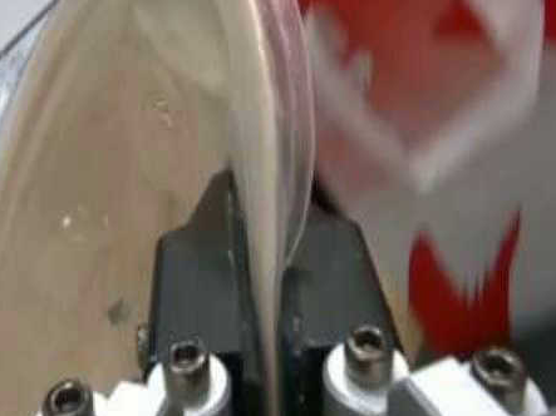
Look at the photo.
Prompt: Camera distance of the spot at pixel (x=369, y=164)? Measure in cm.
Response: 44.9 centimeters

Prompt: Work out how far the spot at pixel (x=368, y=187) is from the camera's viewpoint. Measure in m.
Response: 0.462 meters

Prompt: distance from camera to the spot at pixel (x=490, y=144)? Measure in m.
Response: 0.402 meters

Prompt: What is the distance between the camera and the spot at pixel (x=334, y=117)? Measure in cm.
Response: 43.6 centimeters

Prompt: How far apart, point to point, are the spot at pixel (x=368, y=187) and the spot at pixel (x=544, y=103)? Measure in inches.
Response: 5.0 inches

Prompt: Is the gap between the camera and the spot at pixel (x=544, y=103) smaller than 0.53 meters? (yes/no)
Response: yes

